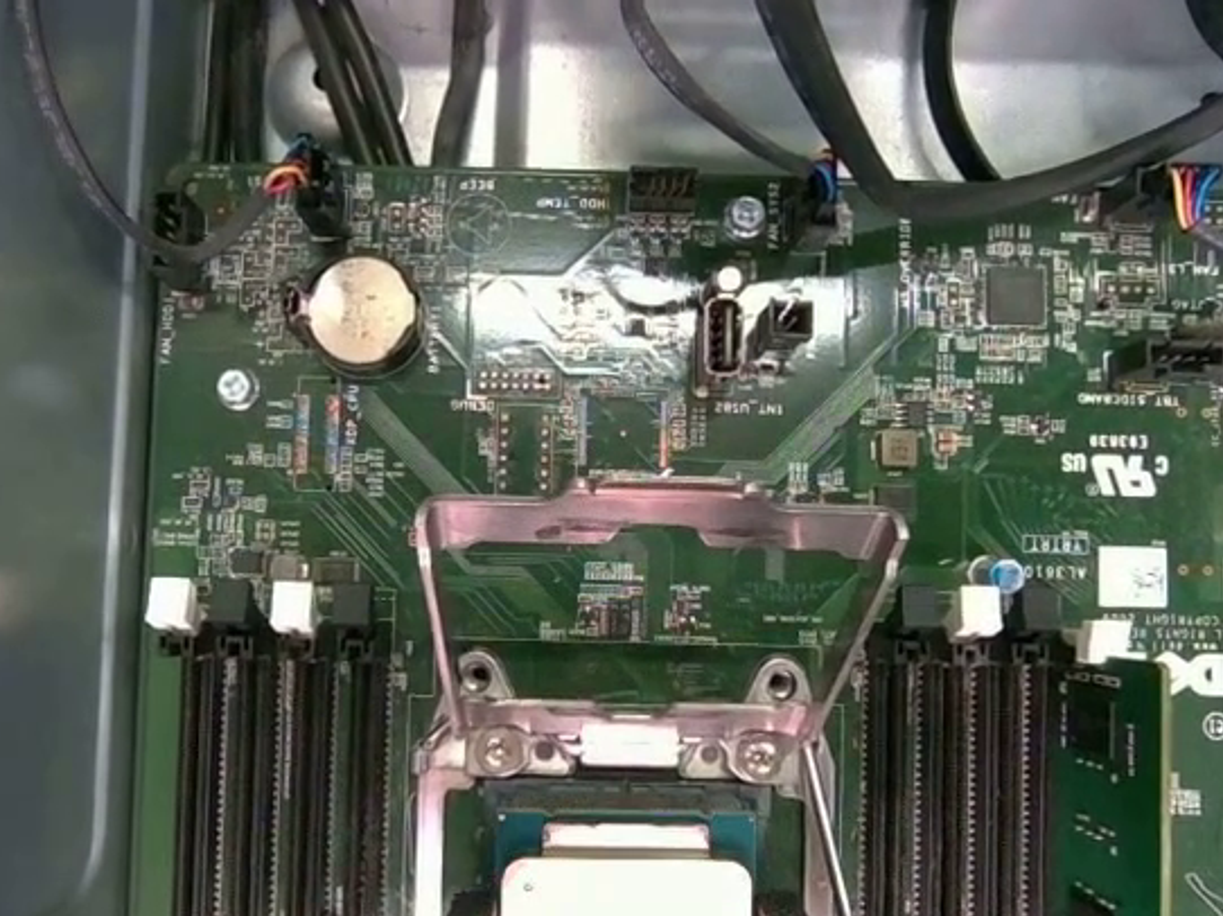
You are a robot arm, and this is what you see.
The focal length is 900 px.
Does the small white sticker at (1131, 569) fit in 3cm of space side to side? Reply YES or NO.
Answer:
YES
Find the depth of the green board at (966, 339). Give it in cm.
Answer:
16.9
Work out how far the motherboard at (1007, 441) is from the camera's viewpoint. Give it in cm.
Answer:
16.9
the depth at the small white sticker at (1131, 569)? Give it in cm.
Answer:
16.8
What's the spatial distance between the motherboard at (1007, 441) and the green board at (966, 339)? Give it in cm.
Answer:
2.1
